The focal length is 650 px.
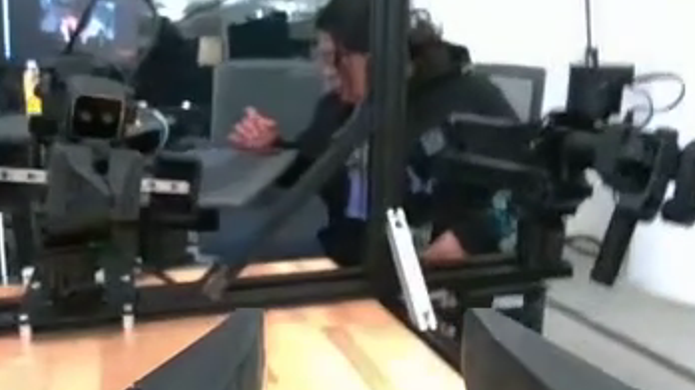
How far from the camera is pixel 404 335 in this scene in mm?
715

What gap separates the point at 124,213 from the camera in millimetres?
518

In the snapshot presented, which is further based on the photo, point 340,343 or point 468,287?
point 468,287

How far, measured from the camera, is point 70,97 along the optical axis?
539mm

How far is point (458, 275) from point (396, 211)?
139mm

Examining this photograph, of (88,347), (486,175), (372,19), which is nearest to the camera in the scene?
(88,347)

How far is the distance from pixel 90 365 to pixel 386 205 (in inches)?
15.13

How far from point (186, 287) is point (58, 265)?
15.3cm

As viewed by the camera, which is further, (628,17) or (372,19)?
(628,17)

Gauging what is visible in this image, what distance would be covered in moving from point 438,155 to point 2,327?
66.7 centimetres

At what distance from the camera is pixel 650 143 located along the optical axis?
728 mm

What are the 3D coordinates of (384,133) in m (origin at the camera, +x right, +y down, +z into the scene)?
(0.043, -0.073, 0.788)

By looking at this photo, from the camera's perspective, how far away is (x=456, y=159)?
3.348ft

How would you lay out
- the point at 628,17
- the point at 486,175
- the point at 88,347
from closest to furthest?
the point at 88,347 → the point at 486,175 → the point at 628,17

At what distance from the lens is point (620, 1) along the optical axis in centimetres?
296.9

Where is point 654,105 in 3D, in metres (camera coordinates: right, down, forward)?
(0.375, -0.109, 0.822)

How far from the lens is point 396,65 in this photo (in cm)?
77.4

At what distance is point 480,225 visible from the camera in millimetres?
1014

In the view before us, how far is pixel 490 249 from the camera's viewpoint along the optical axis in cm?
99.6

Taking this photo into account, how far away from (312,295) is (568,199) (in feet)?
1.20

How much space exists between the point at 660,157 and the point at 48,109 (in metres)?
0.61

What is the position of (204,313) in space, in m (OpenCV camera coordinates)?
(-0.168, 0.139, 0.745)

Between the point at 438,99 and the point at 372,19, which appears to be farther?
the point at 438,99
